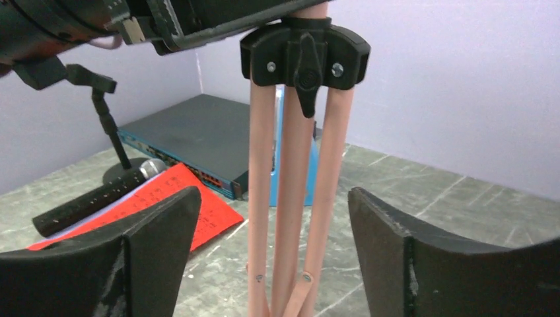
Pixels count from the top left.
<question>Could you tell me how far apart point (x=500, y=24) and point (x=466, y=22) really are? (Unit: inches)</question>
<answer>1.8</answer>
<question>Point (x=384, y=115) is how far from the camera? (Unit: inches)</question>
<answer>23.9</answer>
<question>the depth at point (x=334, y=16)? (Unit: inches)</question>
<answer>23.1</answer>
